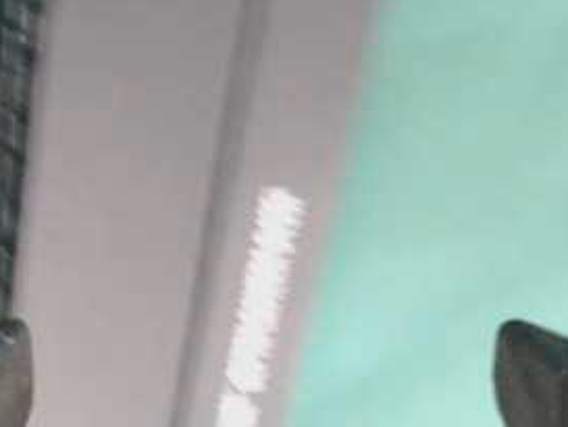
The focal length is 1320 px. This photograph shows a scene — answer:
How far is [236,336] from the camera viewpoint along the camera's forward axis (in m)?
0.234

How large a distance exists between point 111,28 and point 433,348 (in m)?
0.184

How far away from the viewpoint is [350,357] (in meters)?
0.354

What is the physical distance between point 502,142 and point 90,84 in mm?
158

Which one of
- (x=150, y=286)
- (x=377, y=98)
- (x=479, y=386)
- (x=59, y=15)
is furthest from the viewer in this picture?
(x=479, y=386)

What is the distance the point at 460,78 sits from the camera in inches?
12.85

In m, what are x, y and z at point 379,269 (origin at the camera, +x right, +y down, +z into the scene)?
(0.025, 0.015, 0.344)

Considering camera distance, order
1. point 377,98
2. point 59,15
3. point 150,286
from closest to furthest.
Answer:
1. point 59,15
2. point 150,286
3. point 377,98

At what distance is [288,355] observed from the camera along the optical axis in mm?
239

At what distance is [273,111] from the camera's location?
0.216 metres

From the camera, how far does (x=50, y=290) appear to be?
0.720ft

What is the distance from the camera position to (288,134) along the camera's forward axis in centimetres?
21.9

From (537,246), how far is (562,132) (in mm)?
33

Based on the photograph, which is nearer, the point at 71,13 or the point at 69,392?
the point at 71,13

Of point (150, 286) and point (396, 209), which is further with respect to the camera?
point (396, 209)

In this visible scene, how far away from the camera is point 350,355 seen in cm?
35.4

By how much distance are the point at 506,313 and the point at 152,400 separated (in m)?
0.154

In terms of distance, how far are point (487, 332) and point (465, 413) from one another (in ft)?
0.088

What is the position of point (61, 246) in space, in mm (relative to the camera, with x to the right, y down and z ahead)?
(-36, 5, 217)

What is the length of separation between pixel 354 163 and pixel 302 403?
0.231ft

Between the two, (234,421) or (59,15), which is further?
(234,421)

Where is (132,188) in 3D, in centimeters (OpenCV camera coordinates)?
(-2.5, -0.4, 21.5)

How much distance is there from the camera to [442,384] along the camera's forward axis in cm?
36.8
